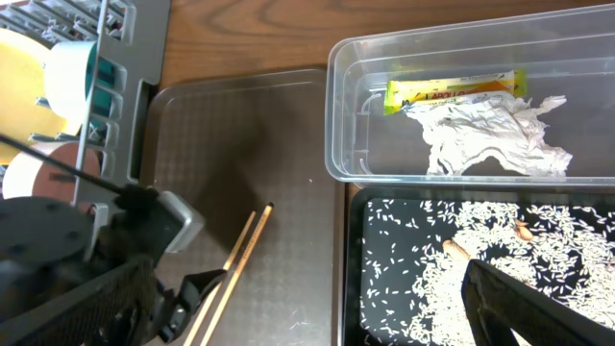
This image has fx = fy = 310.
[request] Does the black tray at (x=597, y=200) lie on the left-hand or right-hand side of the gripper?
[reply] right
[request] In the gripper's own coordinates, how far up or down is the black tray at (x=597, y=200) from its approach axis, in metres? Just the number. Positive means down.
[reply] 0.073
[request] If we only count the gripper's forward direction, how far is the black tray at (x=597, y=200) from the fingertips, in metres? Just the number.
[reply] 0.182
